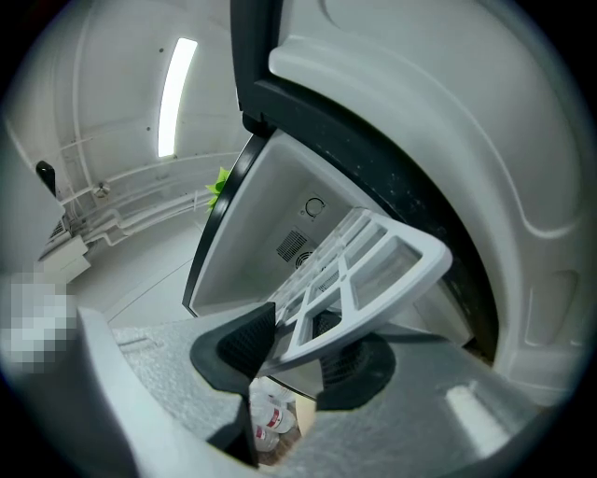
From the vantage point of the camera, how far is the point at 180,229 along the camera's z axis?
6.036ft

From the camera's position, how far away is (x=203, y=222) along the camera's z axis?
2.167 metres

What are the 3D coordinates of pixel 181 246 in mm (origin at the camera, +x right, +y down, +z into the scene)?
(-1709, 152, 1735)

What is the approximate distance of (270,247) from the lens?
34.9cm

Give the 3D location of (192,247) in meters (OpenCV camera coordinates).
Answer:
(-1.584, 0.170, 1.846)

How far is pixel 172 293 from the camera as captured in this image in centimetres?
136.8

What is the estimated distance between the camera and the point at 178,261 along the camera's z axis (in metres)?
1.614

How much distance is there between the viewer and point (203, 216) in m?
2.219

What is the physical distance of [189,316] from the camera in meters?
1.381

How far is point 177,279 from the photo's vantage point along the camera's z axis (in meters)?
1.502

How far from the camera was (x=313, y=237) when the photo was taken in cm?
31.2

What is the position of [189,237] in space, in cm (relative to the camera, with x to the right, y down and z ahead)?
(-167.4, 1.5, 188.7)
